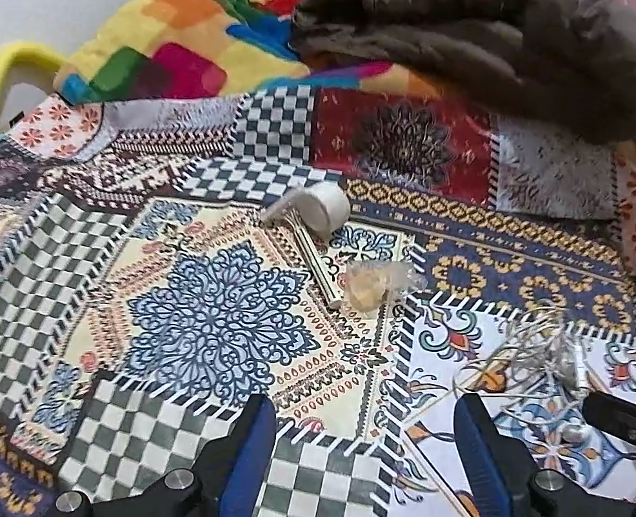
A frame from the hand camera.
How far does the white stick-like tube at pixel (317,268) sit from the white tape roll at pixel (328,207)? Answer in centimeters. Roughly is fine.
4 cm
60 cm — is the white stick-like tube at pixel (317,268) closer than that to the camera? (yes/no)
yes
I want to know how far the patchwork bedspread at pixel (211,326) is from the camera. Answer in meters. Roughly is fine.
0.25 m
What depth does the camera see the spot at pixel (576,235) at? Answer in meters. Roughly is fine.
0.33 m
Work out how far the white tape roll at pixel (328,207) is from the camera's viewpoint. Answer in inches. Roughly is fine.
11 in
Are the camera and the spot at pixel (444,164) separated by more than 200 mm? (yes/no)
yes
